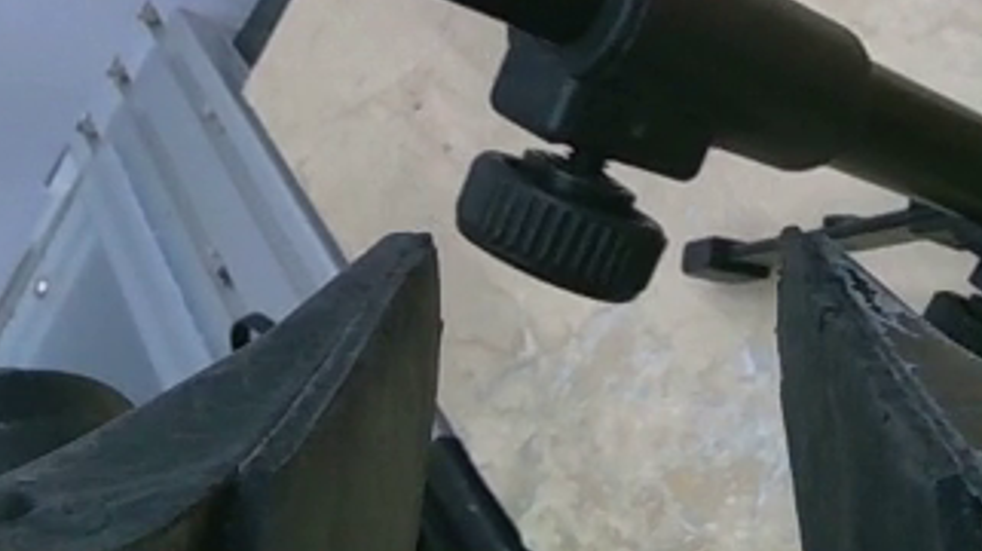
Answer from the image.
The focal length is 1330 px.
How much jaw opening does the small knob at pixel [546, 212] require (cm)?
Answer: 1.3 centimetres.
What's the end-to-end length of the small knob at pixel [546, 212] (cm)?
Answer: 2.1 centimetres.
